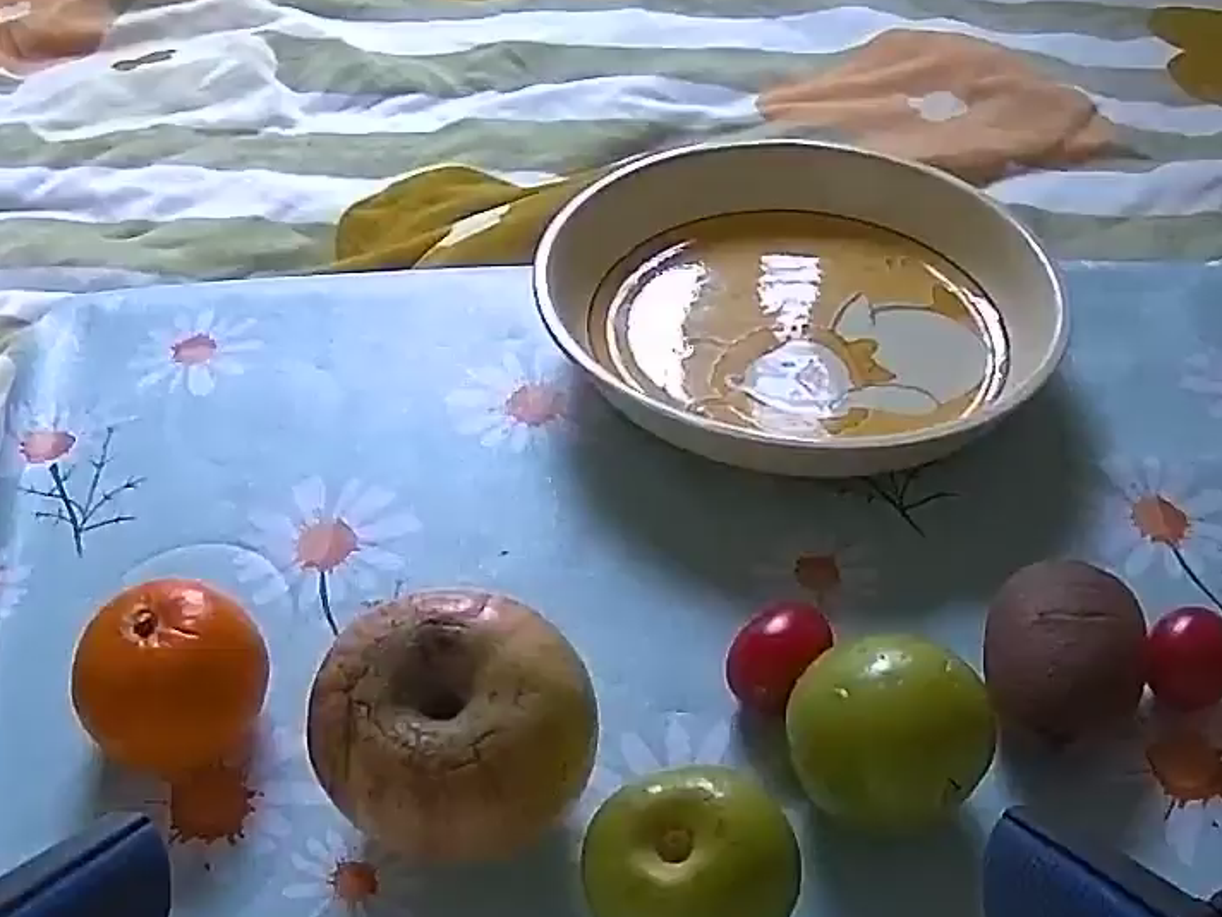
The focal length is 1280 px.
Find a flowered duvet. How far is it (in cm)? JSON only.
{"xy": [249, 66], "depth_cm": 107.1}
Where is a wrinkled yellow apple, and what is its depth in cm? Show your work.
Location: (453, 725)
Opposite edges: (308, 727), (598, 727)
Size in the image = 598 - 308 = 290 px
Actual size: about 7.2 cm
Distance from the camera = focal length * actual size / size in the image = 1280 * 7.2 / 290 = 31.8 cm
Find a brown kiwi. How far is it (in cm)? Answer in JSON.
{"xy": [1068, 646], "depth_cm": 33.9}
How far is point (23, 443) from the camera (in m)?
0.460
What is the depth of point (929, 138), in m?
0.942
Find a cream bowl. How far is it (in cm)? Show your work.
Location: (1030, 303)
Opposite edges: (531, 286), (1068, 331)
Size in the image = sqrt((1068 - 531)^2 + (331 - 286)^2) = 539 px
Actual size: about 19.9 cm
Distance from the camera = focal length * actual size / size in the image = 1280 * 19.9 / 539 = 47.3 cm
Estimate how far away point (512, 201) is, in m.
0.894
